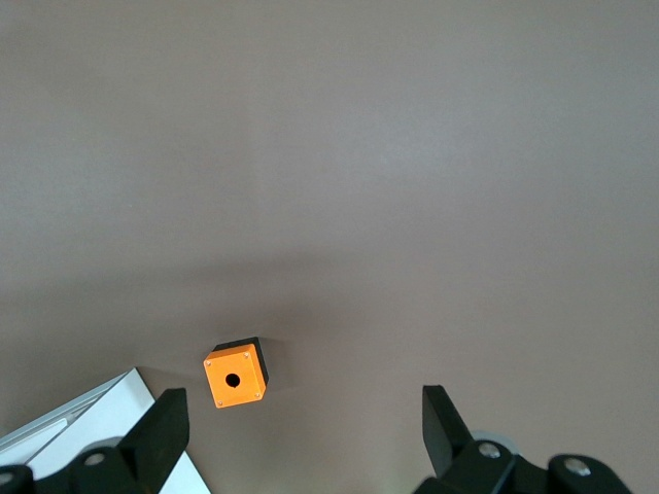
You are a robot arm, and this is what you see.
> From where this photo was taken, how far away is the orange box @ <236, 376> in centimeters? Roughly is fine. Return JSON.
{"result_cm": 60}
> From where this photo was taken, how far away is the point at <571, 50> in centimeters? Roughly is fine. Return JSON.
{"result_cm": 57}
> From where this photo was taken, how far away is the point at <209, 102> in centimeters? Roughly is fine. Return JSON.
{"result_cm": 59}
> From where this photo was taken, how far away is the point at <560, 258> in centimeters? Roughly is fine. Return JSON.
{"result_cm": 61}
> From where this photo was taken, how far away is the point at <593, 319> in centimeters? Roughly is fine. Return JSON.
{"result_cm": 62}
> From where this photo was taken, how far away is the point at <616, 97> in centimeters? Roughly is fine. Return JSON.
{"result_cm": 58}
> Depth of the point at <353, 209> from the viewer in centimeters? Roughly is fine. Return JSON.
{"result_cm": 61}
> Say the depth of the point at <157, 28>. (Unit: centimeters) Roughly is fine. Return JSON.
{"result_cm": 58}
